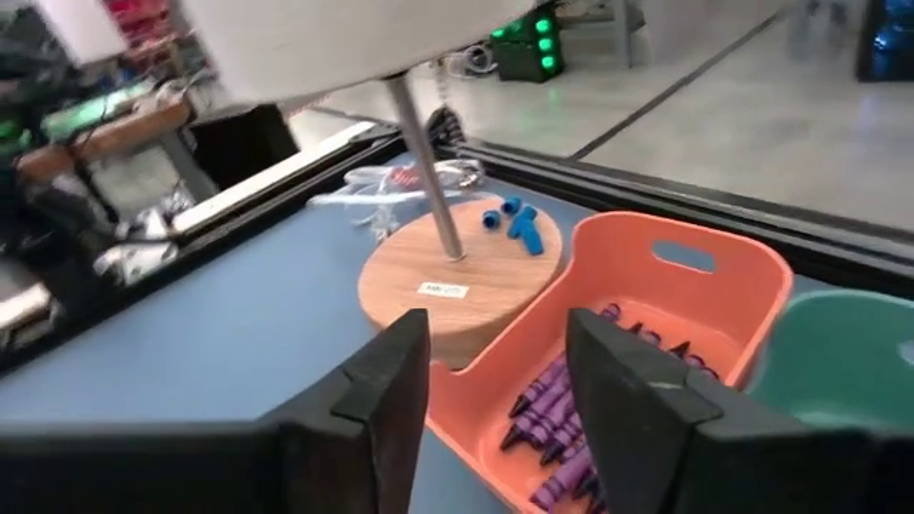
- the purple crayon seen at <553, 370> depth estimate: 239 mm.
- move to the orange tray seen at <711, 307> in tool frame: 119 mm right; 51 mm down; 113 mm forward.
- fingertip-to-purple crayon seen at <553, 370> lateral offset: 40 mm right.
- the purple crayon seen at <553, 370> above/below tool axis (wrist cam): 84 mm down.
